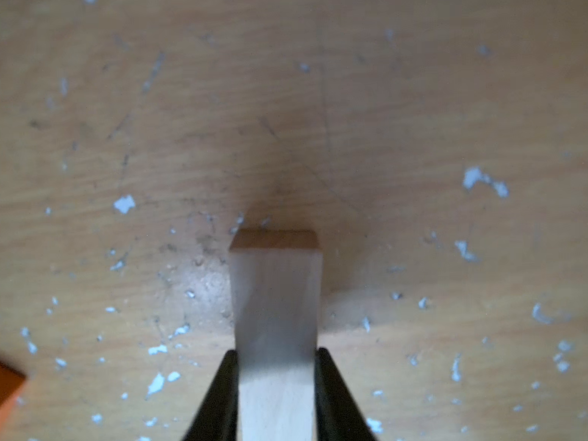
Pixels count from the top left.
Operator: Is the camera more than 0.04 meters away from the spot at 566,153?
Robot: Yes
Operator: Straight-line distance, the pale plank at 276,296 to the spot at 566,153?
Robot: 0.100 meters
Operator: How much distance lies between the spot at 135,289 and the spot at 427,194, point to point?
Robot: 0.112 meters
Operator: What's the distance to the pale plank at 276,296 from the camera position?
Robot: 0.081 meters
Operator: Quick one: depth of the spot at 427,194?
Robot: 0.090 meters
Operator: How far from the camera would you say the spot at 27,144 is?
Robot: 0.076 meters
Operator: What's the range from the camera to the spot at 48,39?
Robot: 0.067 meters
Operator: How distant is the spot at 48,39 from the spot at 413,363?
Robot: 0.168 meters
